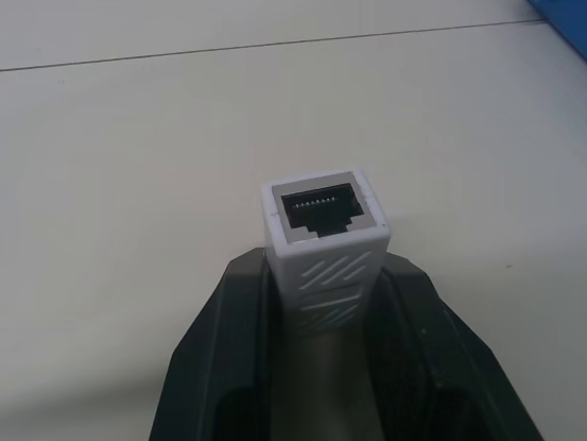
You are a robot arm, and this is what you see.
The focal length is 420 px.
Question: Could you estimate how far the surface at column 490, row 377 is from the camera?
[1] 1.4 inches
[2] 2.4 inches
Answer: 2

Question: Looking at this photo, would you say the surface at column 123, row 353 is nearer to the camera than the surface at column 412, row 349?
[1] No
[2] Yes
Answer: 1

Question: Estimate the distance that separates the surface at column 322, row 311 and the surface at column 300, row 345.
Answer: 0.5 inches

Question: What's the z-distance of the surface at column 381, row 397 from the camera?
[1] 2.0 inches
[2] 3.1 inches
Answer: 2

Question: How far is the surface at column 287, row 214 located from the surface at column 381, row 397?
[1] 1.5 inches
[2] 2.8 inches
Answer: 1

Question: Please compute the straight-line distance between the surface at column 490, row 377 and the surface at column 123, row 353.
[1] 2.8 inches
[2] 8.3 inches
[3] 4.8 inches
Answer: 1

